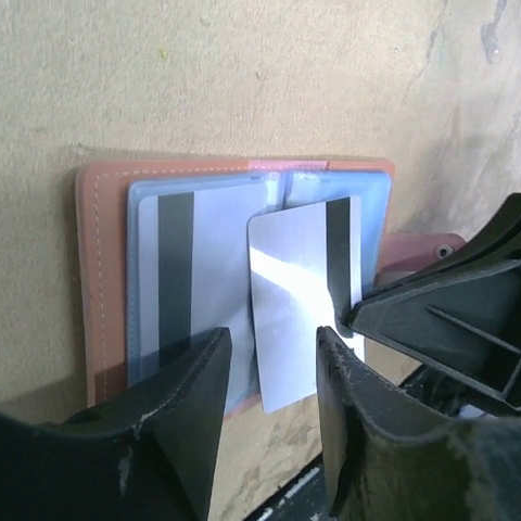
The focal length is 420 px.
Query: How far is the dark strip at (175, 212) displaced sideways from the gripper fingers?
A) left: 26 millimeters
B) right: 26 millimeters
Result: A) left: 26 millimeters
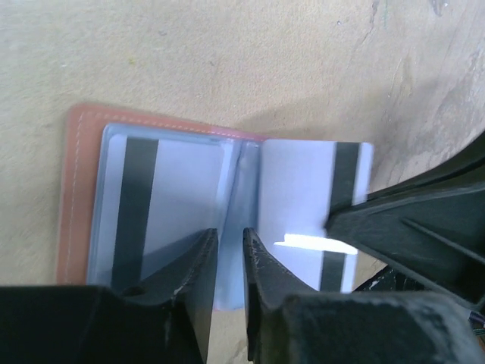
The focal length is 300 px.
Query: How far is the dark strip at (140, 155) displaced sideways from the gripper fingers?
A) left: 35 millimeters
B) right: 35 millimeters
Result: A) left: 35 millimeters
